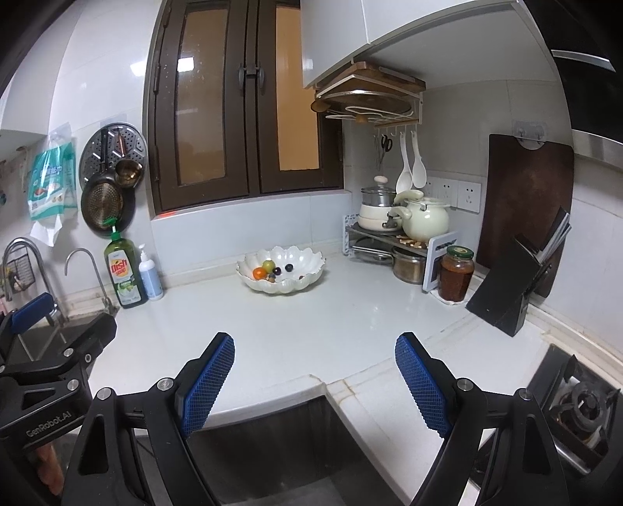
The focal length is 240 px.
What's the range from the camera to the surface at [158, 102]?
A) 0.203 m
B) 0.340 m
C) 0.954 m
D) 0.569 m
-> D
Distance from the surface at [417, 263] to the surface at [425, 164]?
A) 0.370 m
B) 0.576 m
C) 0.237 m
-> A
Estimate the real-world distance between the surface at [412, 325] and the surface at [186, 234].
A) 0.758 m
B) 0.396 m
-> A
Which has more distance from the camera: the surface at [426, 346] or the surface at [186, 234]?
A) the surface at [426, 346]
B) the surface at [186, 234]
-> B
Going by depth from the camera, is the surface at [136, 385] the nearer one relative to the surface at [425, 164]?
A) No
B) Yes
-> B
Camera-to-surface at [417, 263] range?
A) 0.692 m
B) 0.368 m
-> A
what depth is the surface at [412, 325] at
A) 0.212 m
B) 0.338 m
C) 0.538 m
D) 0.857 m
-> C
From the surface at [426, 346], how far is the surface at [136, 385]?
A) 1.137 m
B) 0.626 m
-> B
